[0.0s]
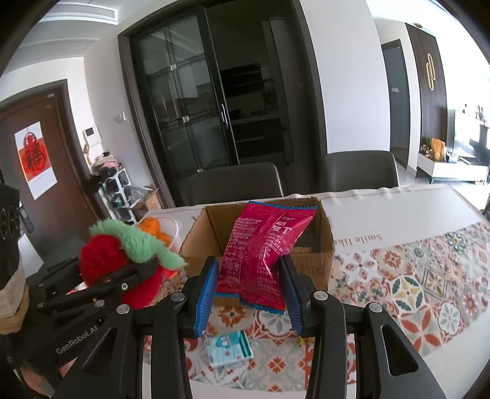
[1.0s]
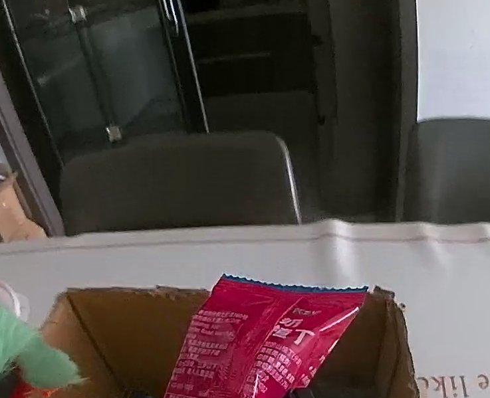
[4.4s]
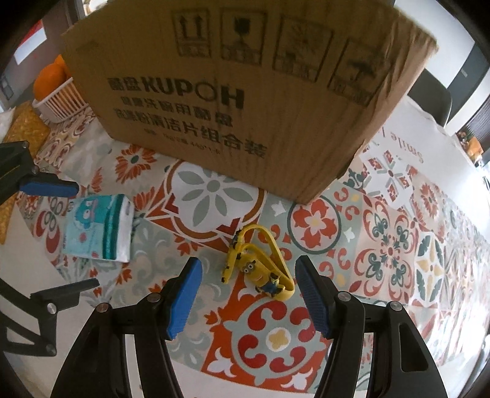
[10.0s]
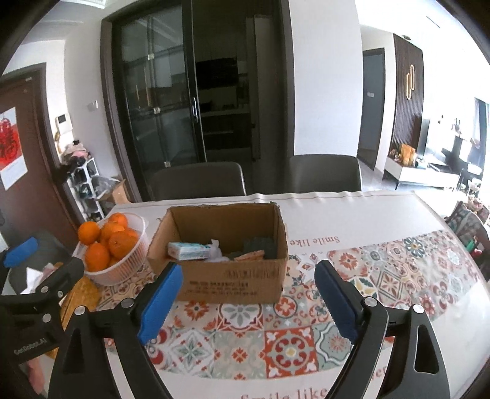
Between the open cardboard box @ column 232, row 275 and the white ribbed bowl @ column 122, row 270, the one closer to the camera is the open cardboard box.
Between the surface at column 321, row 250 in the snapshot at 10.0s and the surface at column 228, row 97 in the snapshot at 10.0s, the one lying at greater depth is the surface at column 228, row 97 in the snapshot at 10.0s.
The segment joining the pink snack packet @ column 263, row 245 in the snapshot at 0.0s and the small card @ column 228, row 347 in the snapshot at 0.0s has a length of 0.8 feet.
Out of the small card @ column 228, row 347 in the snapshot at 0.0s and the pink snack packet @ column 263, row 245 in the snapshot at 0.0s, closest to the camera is the pink snack packet.
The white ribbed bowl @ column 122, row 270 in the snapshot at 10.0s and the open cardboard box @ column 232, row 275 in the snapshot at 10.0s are 1.0 feet apart.
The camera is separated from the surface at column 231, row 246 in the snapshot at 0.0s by 0.4 feet.
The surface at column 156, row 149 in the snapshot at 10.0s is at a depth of 4.9 feet.
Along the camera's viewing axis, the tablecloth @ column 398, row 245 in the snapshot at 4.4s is 0.5 feet out.
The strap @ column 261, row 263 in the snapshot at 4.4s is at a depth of 0.4 feet.
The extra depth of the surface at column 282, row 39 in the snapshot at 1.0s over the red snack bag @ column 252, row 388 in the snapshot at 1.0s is 9.3 feet.
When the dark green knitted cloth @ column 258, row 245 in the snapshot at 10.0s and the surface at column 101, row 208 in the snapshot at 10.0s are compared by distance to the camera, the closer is the dark green knitted cloth @ column 258, row 245 in the snapshot at 10.0s.
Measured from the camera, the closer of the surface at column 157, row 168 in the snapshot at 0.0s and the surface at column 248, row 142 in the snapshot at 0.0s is the surface at column 157, row 168 in the snapshot at 0.0s.
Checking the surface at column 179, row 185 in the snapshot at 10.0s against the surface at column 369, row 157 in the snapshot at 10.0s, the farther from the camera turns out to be the surface at column 369, row 157 in the snapshot at 10.0s.
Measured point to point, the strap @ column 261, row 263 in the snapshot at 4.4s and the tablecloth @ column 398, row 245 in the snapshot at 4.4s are 0.5 feet apart.
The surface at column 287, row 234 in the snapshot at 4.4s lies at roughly 0.5 feet from the camera.
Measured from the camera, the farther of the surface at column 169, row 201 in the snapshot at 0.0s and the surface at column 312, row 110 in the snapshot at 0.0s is the surface at column 169, row 201 in the snapshot at 0.0s.
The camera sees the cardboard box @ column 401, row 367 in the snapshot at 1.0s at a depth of 0.6 feet.
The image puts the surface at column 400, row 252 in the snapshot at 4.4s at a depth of 0.5 feet.
